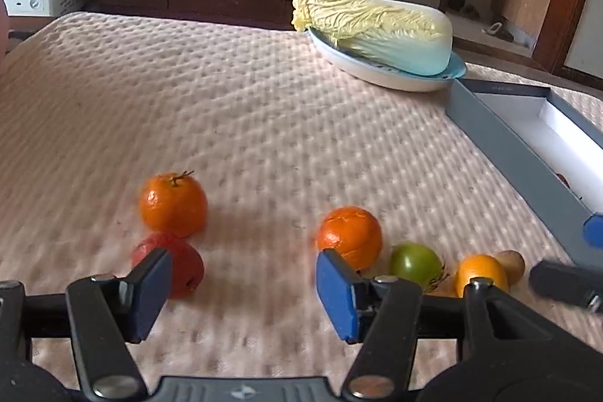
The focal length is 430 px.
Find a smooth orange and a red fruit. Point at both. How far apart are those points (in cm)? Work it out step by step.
Smooth orange: at (350, 232), depth ≈ 23.5 cm
Red fruit: at (186, 260), depth ≈ 21.0 cm
Gap in the image plane ≈ 8.9 cm
Depth gap = 23.5 - 21.0 = 2.5 cm
Total distance = √(gap in the image plane² + depth gap²) = √(8.9² + 2.5²) = 9.2 cm
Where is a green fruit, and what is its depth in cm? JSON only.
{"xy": [414, 263], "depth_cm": 22.9}
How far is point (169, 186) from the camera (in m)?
0.24
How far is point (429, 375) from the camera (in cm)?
18.8
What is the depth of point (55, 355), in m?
0.17
